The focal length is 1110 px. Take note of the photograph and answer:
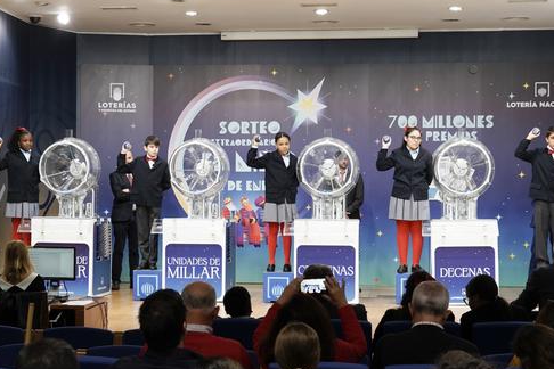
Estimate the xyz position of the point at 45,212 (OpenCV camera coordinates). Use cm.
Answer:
(-309, 37, 1472)

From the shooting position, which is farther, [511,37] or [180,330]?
[511,37]

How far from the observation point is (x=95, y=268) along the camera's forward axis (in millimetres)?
11407

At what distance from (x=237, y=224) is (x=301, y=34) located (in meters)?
2.72

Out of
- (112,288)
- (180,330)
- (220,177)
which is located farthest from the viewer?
(112,288)

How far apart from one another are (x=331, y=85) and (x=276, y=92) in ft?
2.45

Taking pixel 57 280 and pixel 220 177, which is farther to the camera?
pixel 220 177

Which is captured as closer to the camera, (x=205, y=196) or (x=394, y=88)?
(x=205, y=196)

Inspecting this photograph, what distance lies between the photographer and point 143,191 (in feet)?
42.7

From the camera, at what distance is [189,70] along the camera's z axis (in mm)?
15225

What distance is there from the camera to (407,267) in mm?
12231

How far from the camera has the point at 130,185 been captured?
1375cm

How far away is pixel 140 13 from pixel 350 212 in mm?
3578

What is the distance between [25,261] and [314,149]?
4.37 m

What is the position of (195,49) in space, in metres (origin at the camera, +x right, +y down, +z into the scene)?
(-1.13, -1.87, 15.37)

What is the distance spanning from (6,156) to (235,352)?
28.5 ft

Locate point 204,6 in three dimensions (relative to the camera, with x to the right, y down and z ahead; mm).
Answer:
(-855, -2104, 13136)

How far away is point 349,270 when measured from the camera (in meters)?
11.1

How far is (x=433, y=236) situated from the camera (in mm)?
11196

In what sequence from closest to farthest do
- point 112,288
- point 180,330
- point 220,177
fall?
point 180,330, point 220,177, point 112,288

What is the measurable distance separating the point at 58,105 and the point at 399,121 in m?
4.66

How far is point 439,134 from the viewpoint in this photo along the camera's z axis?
1495cm

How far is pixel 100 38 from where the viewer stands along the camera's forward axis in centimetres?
1543
